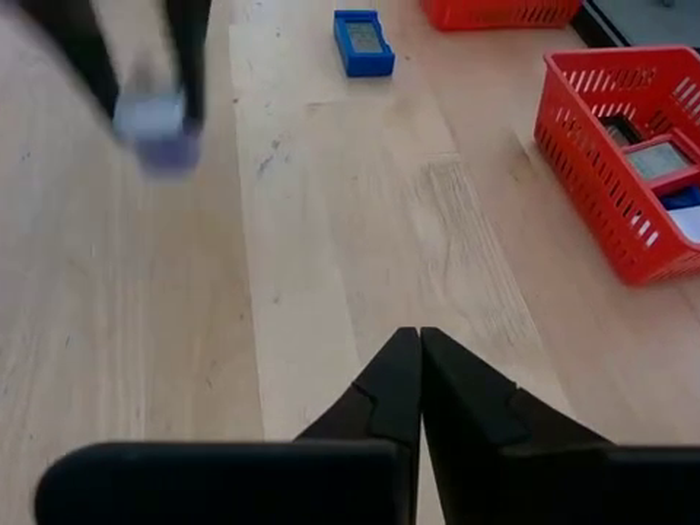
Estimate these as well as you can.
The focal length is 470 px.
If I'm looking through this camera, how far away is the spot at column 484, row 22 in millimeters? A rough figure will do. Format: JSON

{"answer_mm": 397}

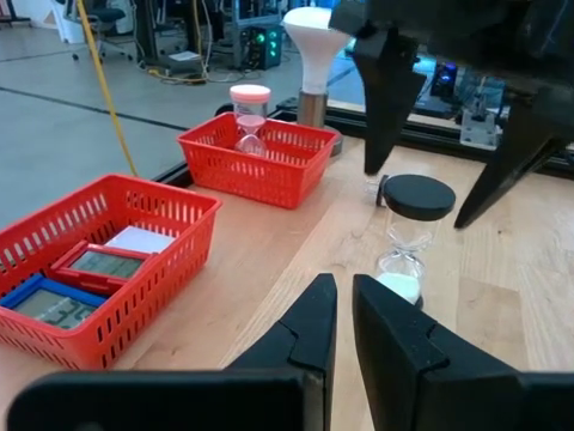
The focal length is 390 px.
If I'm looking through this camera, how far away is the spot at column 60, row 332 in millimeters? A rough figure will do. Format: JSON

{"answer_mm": 196}

